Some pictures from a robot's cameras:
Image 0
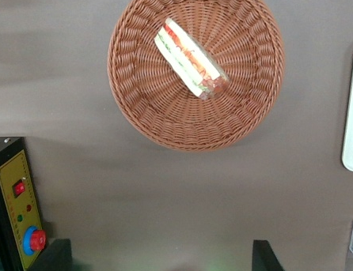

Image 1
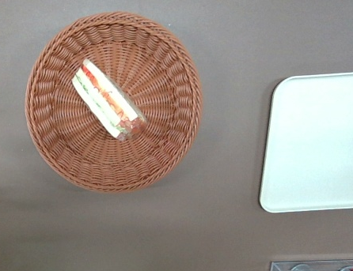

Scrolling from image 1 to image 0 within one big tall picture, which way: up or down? down
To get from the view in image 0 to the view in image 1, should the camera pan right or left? right
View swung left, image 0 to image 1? no
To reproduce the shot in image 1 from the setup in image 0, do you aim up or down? up
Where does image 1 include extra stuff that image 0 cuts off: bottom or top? top
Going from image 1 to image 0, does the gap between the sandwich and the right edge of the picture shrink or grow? shrink
